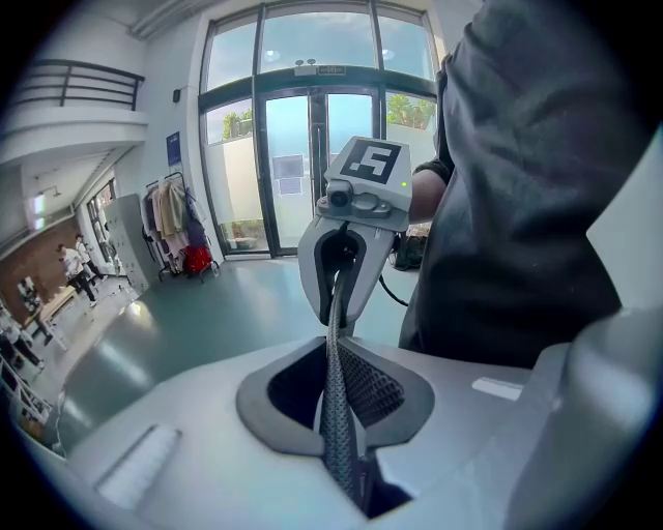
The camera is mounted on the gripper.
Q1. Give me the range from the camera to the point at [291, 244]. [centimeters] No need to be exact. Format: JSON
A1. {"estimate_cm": 209}

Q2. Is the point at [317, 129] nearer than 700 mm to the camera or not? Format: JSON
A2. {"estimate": false}

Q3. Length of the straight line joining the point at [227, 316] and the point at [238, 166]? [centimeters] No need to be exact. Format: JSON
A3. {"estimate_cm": 169}

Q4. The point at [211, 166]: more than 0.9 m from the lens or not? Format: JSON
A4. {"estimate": true}

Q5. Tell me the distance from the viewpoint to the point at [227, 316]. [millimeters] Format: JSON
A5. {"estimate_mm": 1218}

